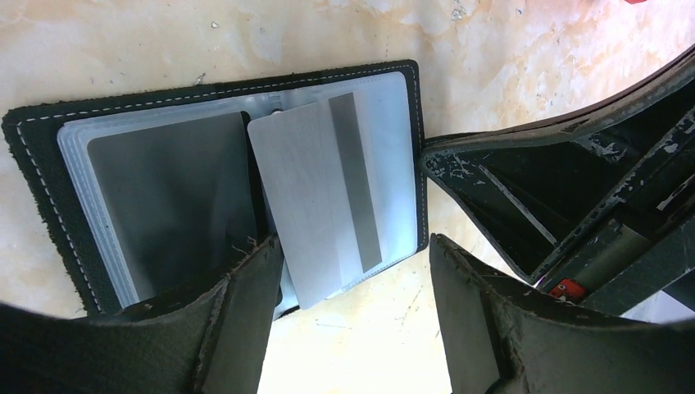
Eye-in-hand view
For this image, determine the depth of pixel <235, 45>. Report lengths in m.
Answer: roughly 0.128 m
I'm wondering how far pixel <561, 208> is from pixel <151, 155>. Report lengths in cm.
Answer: roughly 15.4 cm
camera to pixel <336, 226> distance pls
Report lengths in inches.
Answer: roughly 6.3 in
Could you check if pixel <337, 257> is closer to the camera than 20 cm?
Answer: yes
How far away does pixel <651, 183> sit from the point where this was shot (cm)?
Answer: roughly 10.5 cm
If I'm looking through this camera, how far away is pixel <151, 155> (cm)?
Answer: roughly 11.7 cm
